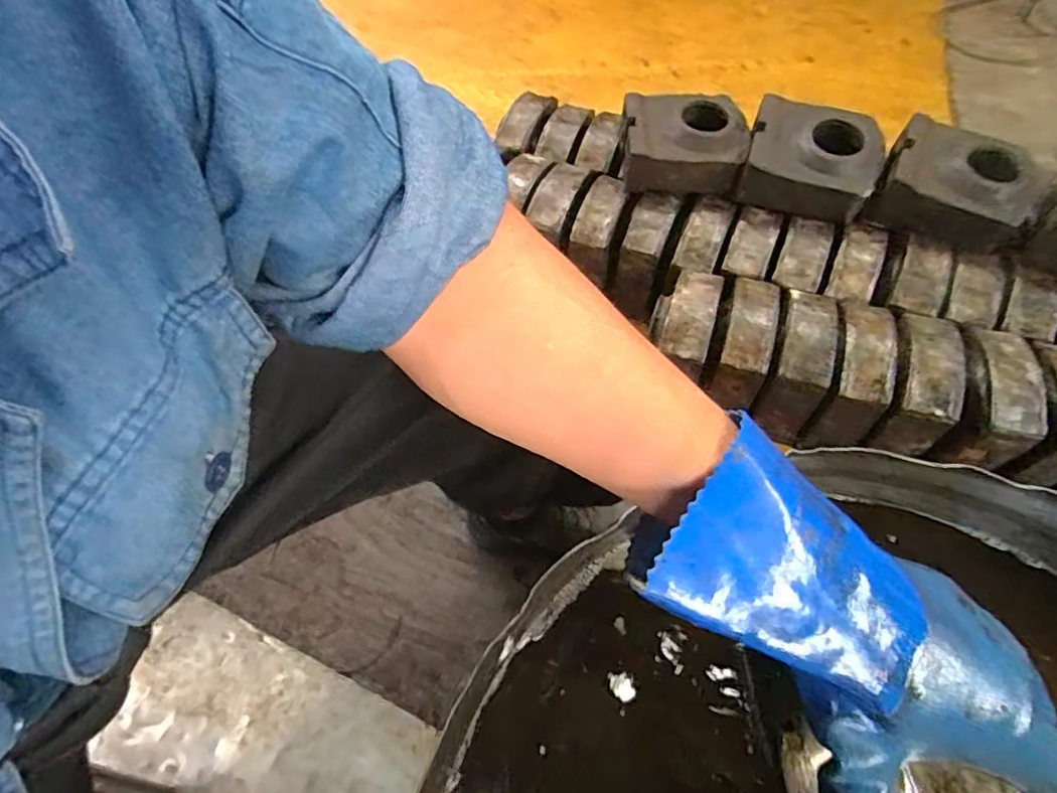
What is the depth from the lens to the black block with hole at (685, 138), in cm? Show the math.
Edge pixels: (624, 144), (749, 144)
Physical size across the line of sight ≈ 20.0 cm
Size in the image = 749 - 624 = 125 px
Focal length ≈ 590 px
Distance from the camera = focal length × physical size / size in the image = 590 × 20.0 / 125 = 94.4 cm
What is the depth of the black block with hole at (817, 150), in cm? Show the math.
Edge pixels: (750, 143), (881, 172)
Physical size across the line of sight ≈ 20.2 cm
Size in the image = √((881 - 750)² + (172 - 143)²) = 134 px
Distance from the camera = focal length × physical size / size in the image = 590 × 20.2 / 134 = 88.9 cm
